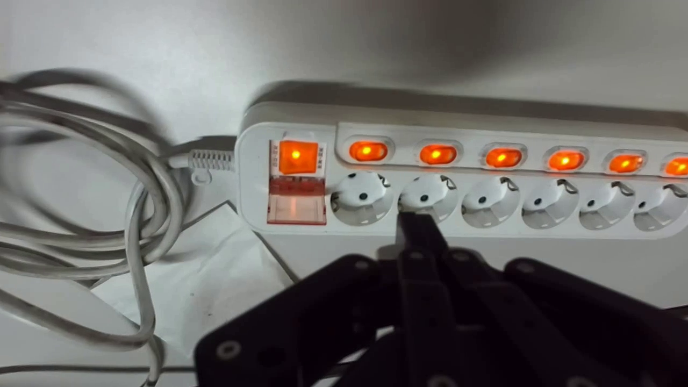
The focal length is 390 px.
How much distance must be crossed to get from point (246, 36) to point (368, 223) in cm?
13.1

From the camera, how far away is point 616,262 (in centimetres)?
36.2

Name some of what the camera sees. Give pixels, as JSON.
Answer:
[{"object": "flipped-up clear red cover", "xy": [296, 208]}]

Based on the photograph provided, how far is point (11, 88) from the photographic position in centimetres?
22.4

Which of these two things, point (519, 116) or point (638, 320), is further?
point (519, 116)

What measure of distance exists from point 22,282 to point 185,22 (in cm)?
23.2

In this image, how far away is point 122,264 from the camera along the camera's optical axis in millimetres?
279

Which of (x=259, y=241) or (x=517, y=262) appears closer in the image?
(x=517, y=262)

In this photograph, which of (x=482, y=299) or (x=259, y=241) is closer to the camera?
(x=482, y=299)

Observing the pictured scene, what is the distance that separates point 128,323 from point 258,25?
262 mm

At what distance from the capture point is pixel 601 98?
10.58 inches

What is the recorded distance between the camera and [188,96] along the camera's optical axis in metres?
0.237

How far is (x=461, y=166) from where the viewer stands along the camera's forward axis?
240mm

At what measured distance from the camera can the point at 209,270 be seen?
11.85 inches

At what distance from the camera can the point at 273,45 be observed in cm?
22.7

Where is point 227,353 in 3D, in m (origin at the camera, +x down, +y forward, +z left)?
(0.034, 0.084, 0.025)

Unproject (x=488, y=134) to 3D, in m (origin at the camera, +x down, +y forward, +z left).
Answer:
(-0.035, 0.228, -0.083)

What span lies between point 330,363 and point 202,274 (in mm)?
219
